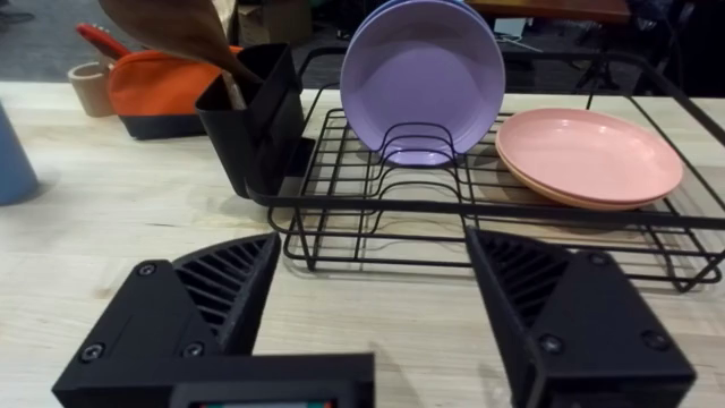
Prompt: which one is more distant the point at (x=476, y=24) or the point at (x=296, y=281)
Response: point at (x=476, y=24)

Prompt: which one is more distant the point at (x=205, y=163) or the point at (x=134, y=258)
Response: point at (x=205, y=163)

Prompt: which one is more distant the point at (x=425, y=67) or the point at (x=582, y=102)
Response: point at (x=582, y=102)

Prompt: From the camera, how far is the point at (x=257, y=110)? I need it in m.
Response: 0.348

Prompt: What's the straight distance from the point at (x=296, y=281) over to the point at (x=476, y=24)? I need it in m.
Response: 0.307

